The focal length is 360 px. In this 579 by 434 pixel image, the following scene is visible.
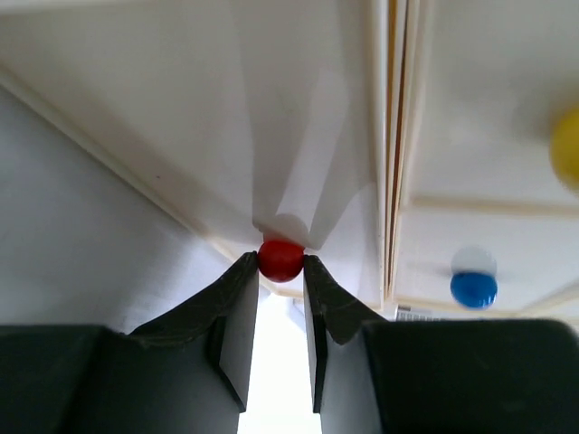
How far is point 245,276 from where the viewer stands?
0.115 metres

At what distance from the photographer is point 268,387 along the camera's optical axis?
0.264 metres

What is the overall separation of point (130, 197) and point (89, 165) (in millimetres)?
18

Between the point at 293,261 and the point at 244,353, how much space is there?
1.62 inches

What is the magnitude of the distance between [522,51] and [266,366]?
24.9 cm

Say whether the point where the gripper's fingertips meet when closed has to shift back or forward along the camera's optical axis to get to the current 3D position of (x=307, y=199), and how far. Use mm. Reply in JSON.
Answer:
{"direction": "back", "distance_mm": 46}

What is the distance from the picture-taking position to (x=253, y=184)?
0.329ft

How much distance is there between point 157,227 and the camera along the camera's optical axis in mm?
124

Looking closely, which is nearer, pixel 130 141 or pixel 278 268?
pixel 130 141

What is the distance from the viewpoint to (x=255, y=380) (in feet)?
0.778

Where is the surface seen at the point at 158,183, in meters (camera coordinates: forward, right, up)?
(0.108, -0.041, 0.012)

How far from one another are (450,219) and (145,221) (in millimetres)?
97

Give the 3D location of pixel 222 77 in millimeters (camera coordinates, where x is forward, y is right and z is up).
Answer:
(64, -13, 26)

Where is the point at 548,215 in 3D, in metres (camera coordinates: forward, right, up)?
(0.092, 0.067, 0.002)

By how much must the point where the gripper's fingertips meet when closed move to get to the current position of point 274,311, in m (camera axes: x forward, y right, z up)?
(0.113, -0.007, -0.050)

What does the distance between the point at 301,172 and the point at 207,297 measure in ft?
0.136

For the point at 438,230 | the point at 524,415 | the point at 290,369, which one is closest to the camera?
the point at 524,415

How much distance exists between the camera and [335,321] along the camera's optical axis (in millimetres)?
76

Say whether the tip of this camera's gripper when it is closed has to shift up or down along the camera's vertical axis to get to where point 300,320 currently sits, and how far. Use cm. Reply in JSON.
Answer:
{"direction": "down", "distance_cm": 7.6}

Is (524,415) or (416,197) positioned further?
(416,197)

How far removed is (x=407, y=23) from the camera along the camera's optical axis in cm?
4.8

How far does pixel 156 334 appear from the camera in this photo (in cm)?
6.8

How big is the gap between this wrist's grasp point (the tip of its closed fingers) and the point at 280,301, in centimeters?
13.2

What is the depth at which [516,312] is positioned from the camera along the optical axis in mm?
201

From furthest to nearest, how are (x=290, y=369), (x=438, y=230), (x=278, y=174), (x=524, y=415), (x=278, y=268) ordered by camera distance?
(x=290, y=369)
(x=278, y=268)
(x=438, y=230)
(x=278, y=174)
(x=524, y=415)

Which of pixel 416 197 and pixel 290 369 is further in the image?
pixel 290 369

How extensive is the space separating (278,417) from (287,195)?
253 millimetres
